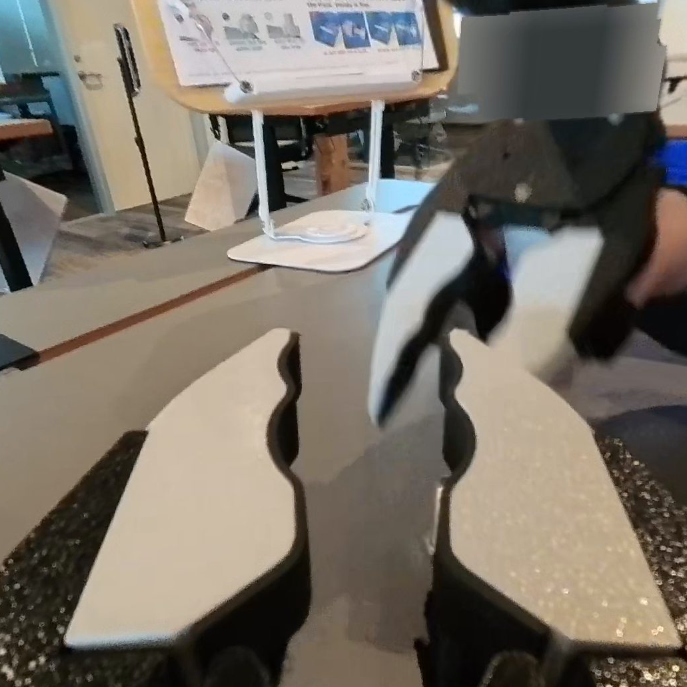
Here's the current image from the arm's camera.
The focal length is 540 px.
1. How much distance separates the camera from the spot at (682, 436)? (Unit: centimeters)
Approx. 27.7 centimeters
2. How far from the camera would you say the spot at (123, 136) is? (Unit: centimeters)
Approx. 407.0 centimeters
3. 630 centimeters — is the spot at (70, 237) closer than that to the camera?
Yes
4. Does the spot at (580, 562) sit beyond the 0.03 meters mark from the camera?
Yes
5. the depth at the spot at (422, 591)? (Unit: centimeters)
Approx. 20.5 centimeters
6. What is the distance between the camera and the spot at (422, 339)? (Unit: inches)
Approx. 8.5 inches
